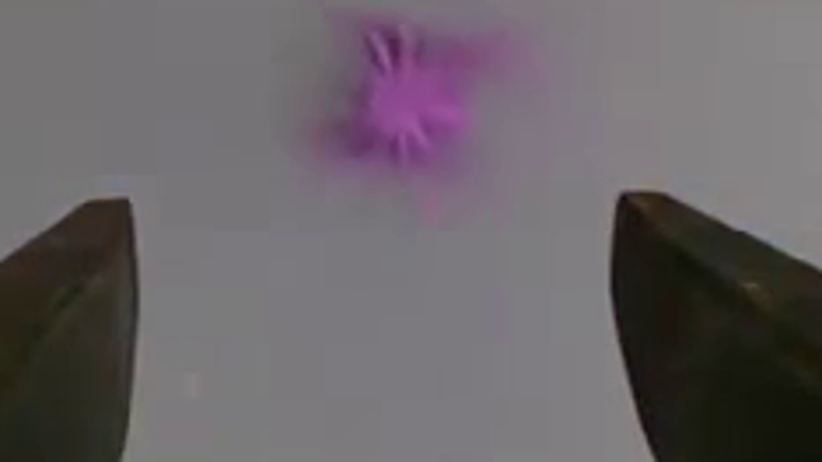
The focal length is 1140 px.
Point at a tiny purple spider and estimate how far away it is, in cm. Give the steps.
Pixel: (404, 124)
Edges: (395, 169), (426, 29)
Apparent size = √((426 - 395)² + (169 - 29)²) = 143 px
Actual size ≈ 2.0 cm
Depth = focal length × actual size / apparent size = 1140 × 2.0 / 143 = 15.9 cm
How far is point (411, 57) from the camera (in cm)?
15.7
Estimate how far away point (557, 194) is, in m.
0.17
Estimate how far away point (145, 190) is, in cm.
15.5
